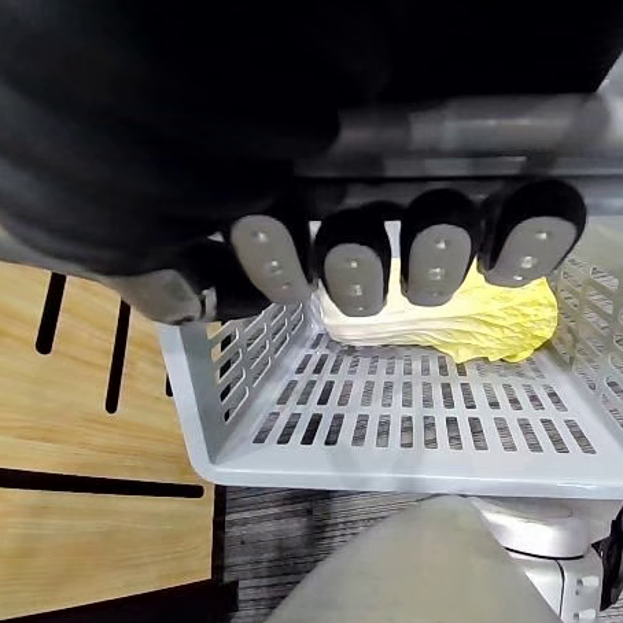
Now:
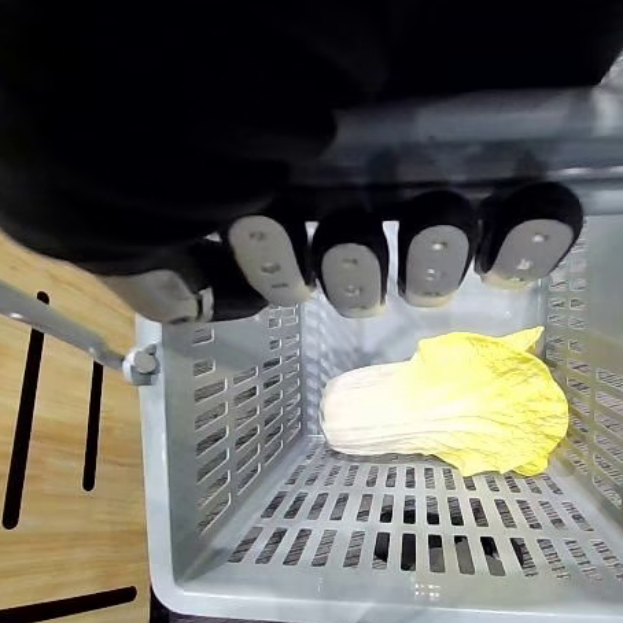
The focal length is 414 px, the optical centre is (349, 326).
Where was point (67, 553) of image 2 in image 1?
[156, 450]
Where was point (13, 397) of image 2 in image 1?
[115, 312]
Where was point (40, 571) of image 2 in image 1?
[136, 461]
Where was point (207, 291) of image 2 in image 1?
on the gripper
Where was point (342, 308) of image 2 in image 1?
on the gripper
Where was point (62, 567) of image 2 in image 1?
[152, 461]
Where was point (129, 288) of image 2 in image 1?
on the gripper
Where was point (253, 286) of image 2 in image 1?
on the gripper
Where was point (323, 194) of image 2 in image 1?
on the gripper
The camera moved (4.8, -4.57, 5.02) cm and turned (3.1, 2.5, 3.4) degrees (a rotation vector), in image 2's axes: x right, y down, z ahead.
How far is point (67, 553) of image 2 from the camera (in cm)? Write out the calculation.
Same point in image 1: (156, 450)
Lens distortion: small
Corrected for the turn = (156, 450) rotated by (-3.1, -2.5, -3.4) degrees = (138, 490)
Shift in x = 138 - 67 = 71 px
Pixels from centre = 138 - 349 = -211 px
Depth = (focal length * move right - pixels from centre * move ahead) / shift = (414 * 4.8 - (-211) * 5.02) / 71 = (1987.2 - (-1059.22)) / 71 = 3046.42 / 71 = 42.9 cm
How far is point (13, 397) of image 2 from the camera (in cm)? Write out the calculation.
Same point in image 1: (115, 312)
Lens distortion: small
Corrected for the turn = (115, 312) rotated by (-3.1, -2.5, -3.4) degrees = (91, 349)
Shift in x = 91 - 13 = 78 px
Pixels from centre = 91 - 349 = -258 px
Depth = (focal length * move right - pixels from centre * move ahead) / shift = (414 * 4.8 - (-258) * 5.02) / 78 = (1987.2 - (-1295.16)) / 78 = 3282.36 / 78 = 42.1 cm
